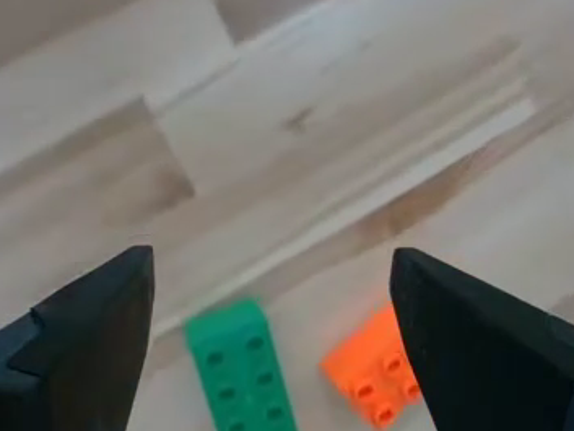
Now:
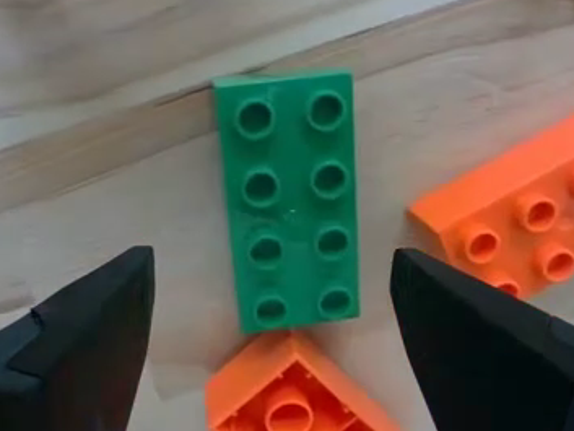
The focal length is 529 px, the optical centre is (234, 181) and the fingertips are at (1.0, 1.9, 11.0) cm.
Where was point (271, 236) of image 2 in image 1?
[238, 420]
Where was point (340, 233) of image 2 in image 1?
[277, 407]
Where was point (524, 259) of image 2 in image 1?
[394, 389]
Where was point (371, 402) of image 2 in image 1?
out of view
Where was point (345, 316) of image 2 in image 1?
out of view
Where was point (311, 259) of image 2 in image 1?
[264, 426]
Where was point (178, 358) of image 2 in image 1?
out of view
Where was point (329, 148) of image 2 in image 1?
[261, 363]
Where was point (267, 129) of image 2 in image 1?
[223, 363]
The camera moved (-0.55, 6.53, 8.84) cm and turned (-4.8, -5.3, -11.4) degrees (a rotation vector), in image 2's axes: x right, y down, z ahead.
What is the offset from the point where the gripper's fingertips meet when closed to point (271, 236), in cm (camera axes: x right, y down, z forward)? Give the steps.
In image 1: (238, 420)
Lens distortion: small
Without the rotation = (238, 420) rotated by (4.8, 5.3, 11.4) degrees = (244, 370)
Disparity in y = 370 - 236 = 134 px
Pixels from centre = 370 - 181 = 189 px
Depth = (focal length · move down - pixels from centre · move ahead) / disparity = (529 · 6.53 - 189 · 8.84) / 134 = (3454.37 - 1670.76) / 134 = 1783.61 / 134 = 13.3 cm
Right of the camera = (x - centre x) · depth / focal length = (271 - 234) · 13.3 / 529 = 0.9 cm
Down from the camera = (y - centre y) · depth / focal length = (236 - 181) · 13.3 / 529 = 1.4 cm
Offset = (right, down, depth) - fingertips = (0.9, 1.4, 13.3) - (1.0, 1.9, 11.0) = (-0.1, -0.5, 2.3) cm
Would the fingertips close on that exact spot? no
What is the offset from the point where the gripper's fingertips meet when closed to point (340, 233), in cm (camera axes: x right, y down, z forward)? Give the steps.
In image 1: (277, 407)
Lens distortion: small
Without the rotation = (277, 407) rotated by (4.8, 5.3, 11.4) degrees = (284, 367)
Disparity in y = 367 - 233 = 134 px
Pixels from centre = 367 - 181 = 186 px
Depth = (focal length · move down - pixels from centre · move ahead) / disparity = (529 · 6.53 - 186 · 8.84) / 134 = (3454.37 - 1644.24) / 134 = 1810.13 / 134 = 13.5 cm
Right of the camera = (x - centre x) · depth / focal length = (340 - 234) · 13.5 / 529 = 2.7 cm
Down from the camera = (y - centre y) · depth / focal length = (233 - 181) · 13.5 / 529 = 1.3 cm
Offset = (right, down, depth) - fingertips = (2.7, 1.3, 13.5) - (1.0, 1.9, 11.0) = (1.7, -0.6, 2.5) cm
Would the fingertips close on that exact spot? no
